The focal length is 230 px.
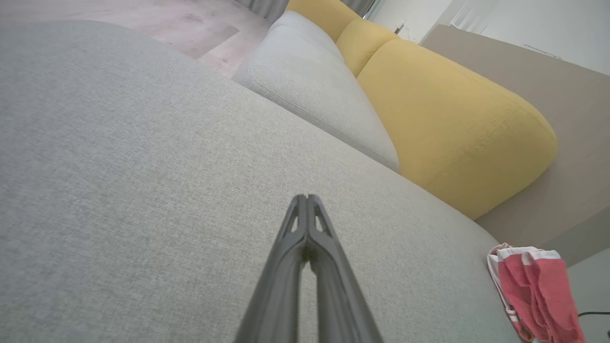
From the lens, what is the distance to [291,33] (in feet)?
3.75

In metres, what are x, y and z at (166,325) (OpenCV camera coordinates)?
(-0.081, 0.084, 0.133)

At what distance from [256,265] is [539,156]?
2.733 feet

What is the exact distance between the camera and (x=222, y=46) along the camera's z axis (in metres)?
1.54

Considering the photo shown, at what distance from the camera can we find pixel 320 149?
1.227ft

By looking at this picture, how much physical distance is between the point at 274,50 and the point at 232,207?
0.74 m

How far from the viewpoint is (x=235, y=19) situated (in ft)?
7.37

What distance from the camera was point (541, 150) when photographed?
0.61 metres

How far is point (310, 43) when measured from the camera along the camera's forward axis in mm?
1168

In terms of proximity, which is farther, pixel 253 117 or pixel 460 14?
pixel 460 14

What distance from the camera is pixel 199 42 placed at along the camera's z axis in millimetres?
1401

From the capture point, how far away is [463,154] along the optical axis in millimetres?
644

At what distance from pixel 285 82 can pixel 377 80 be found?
84.4cm

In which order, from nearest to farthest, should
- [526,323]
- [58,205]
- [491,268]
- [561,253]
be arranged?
[58,205] < [526,323] < [491,268] < [561,253]

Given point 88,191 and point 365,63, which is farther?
point 365,63

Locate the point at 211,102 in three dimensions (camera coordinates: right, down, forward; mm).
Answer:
(-122, -104, 302)

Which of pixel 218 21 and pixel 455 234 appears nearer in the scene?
pixel 455 234

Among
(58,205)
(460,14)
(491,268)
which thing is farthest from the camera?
(460,14)

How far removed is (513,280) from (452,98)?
0.59 metres

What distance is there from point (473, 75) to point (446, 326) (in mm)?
836

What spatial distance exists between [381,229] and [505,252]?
0.820 feet

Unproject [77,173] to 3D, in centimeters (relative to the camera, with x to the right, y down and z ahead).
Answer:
(-15.9, -0.6, 15.7)

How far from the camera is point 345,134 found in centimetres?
64.0
